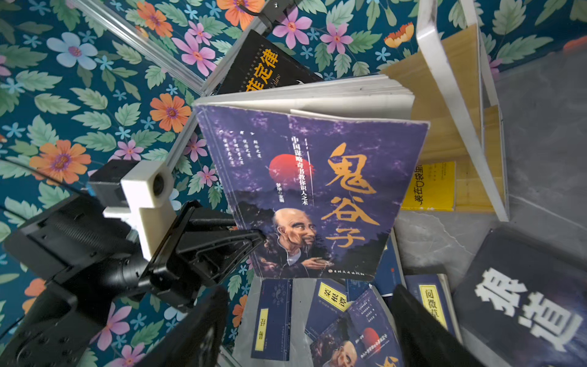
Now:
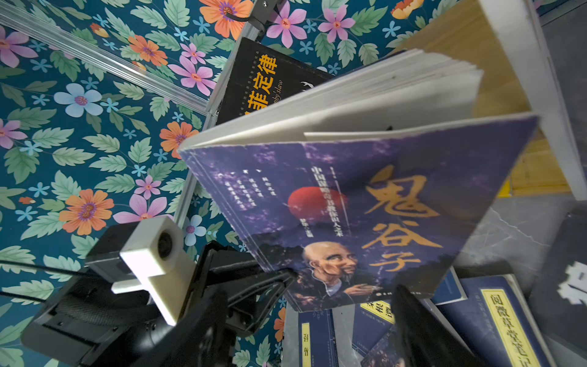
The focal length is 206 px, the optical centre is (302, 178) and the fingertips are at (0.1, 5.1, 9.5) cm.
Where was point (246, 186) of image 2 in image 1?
[240, 145]
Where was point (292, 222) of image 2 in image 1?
[270, 185]
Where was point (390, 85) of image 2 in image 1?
[356, 93]
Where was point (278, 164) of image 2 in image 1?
[268, 130]
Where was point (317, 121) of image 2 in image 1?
[301, 104]
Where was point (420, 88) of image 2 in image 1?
[375, 98]
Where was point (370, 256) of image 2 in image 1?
[326, 228]
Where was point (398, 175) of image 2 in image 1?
[348, 152]
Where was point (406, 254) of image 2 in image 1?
[354, 231]
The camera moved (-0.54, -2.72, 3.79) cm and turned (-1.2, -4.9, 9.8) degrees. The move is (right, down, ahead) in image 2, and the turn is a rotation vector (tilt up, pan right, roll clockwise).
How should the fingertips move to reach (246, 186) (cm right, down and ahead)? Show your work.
Match in image 1: (240, 145)
Lens distortion: small, but non-square pixels can throw off triangulation
Depth: about 10.9 cm
Right of the camera = (x - centre x) * depth / focal length = (246 - 302) * 10.9 / 206 = -3.0 cm
Down from the camera = (y - centre y) * depth / focal length = (186 - 178) * 10.9 / 206 = 0.4 cm
Offset = (right, down, depth) - fingertips = (-3.0, 0.4, 10.9) - (0.1, 5.1, 9.5) = (-3.1, -4.7, 1.4) cm
If I closed now, would that point be between the fingertips? no
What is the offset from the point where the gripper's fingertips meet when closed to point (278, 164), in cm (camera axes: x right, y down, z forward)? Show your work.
Match in image 1: (268, 130)
Lens distortion: small, but non-square pixels can throw off triangulation
Depth: about 9.5 cm
Right of the camera = (x - centre x) * depth / focal length = (278 - 302) * 9.5 / 206 = -1.1 cm
Down from the camera = (y - centre y) * depth / focal length = (164 - 178) * 9.5 / 206 = -0.6 cm
Offset = (right, down, depth) - fingertips = (-1.1, -0.6, 9.5) - (0.1, 5.1, 9.5) = (-1.2, -5.7, 0.0) cm
If I closed now, would that point be between the fingertips? no
